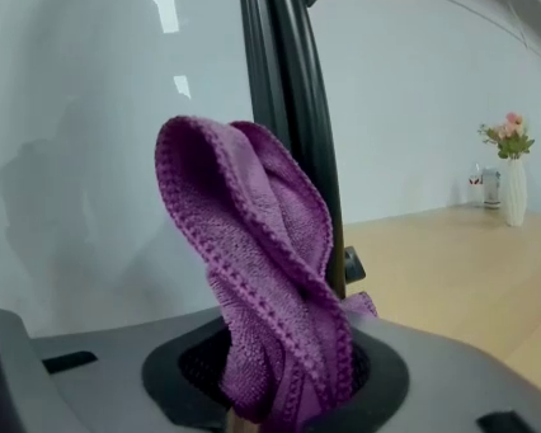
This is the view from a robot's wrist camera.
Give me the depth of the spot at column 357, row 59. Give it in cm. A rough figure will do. About 66 centimetres.
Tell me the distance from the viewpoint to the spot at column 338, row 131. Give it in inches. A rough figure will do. About 28 inches.
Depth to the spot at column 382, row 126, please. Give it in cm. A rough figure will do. About 70 centimetres.
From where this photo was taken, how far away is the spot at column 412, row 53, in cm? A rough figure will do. About 64 centimetres.
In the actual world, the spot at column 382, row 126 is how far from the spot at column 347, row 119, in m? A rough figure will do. About 0.17 metres.
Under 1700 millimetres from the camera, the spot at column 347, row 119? Yes.
